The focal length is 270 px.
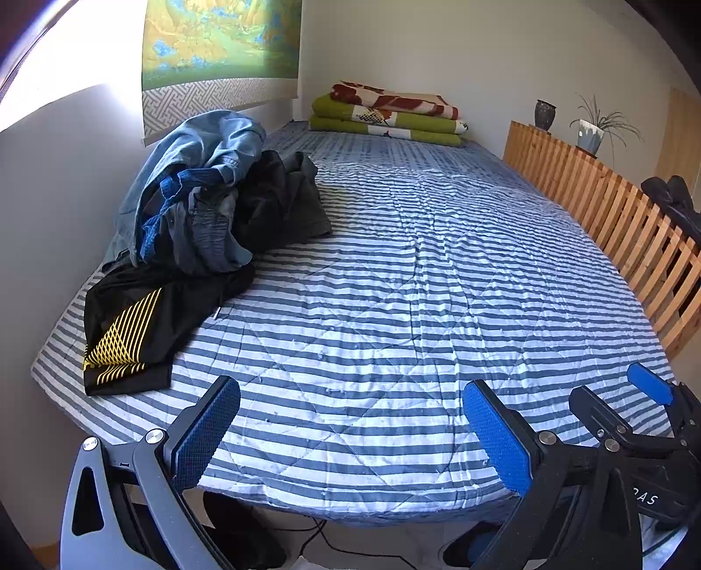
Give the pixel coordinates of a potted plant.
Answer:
(591, 130)

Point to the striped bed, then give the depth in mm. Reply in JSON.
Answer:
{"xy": [416, 307], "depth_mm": 382}

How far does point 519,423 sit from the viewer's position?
0.072 metres

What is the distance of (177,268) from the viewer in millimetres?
370

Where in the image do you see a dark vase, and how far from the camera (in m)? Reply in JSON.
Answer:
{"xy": [544, 114], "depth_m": 0.946}

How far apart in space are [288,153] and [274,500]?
3.667ft

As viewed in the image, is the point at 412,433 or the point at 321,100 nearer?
the point at 412,433

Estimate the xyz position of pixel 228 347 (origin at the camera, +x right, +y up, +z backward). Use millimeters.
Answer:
(-155, -58, -333)

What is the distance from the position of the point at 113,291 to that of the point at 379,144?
49.23 inches

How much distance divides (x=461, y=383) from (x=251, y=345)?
0.861ft

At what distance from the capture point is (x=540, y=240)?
1.842ft

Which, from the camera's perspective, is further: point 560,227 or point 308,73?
point 308,73

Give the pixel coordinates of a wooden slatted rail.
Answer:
(614,210)

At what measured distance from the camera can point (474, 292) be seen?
1.342 ft

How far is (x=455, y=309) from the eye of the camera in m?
0.382

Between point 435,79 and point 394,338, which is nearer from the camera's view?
point 394,338

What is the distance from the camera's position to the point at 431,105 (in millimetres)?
1212

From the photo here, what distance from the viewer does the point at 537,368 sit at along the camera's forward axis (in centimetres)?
30.4

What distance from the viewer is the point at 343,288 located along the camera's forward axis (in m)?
0.408

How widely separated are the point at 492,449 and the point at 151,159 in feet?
1.862

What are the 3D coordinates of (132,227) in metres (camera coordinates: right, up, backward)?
(-0.416, 0.146, -0.400)
